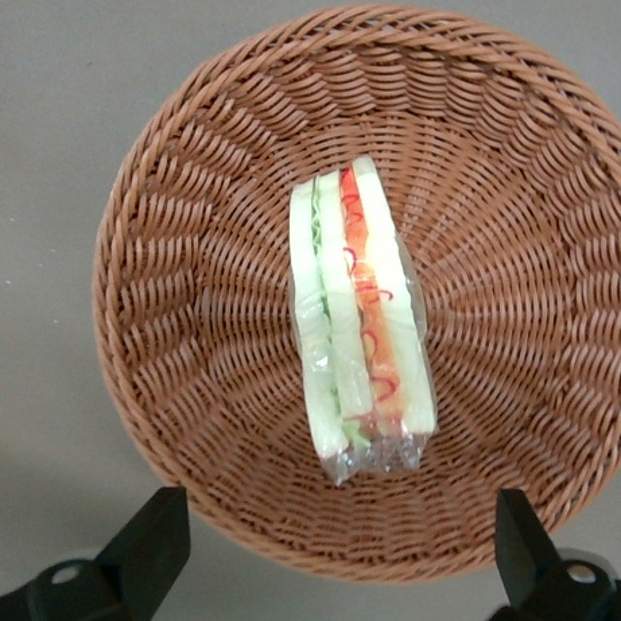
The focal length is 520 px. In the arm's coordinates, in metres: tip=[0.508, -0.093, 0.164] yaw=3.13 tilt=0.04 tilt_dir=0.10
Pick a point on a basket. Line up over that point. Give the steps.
Basket: pixel (532, 225)
Going straight down, the gripper lands at: (355, 458)
Offset right in the picture ≈ 0.089 m
Offset up in the picture ≈ 0.087 m
Picture right, in the arm's axes = (cos(yaw), sin(yaw)) = (cos(3.13), sin(3.13)) = (-1.000, 0.012)
Picture up, in the arm's axes = (-sin(yaw), cos(yaw)) = (-0.012, -1.000)
Move = offset right × picture right + offset up × picture up = 0.089 × (-1.000, 0.012) + 0.087 × (-0.012, -1.000) = (-0.090, -0.086) m
New position = tip + move = (0.508, -0.093) + (-0.090, -0.086) = (0.418, -0.179) m
Length of the move = √((-0.090)² + (-0.086)²) = 0.124 m
Lined up to begin with (within 0.02 m)? 0.124 ≥ 0.02, so no
